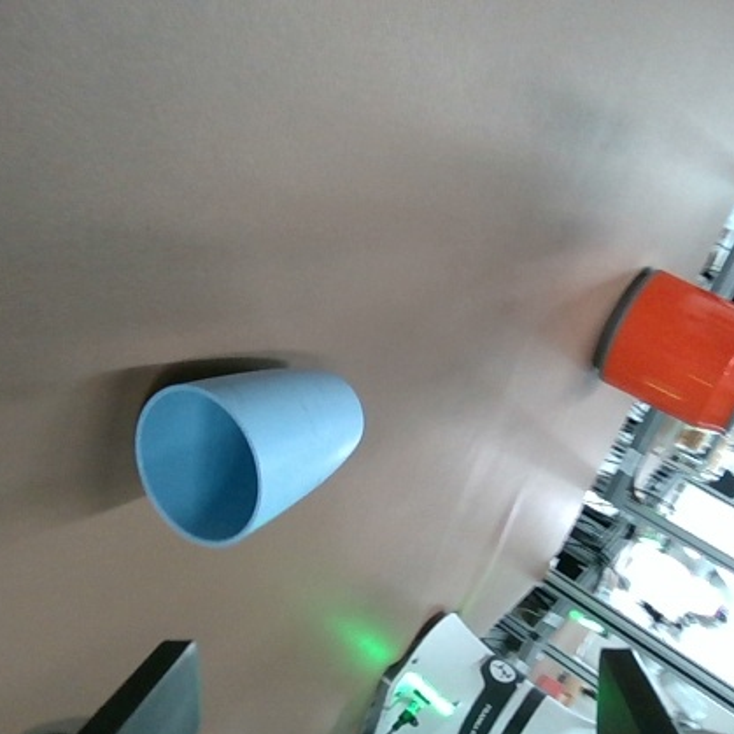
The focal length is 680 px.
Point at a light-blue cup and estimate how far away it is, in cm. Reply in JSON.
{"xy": [274, 442], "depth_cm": 31.1}
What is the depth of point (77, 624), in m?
0.359
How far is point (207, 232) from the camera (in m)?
0.303
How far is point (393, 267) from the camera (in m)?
0.442
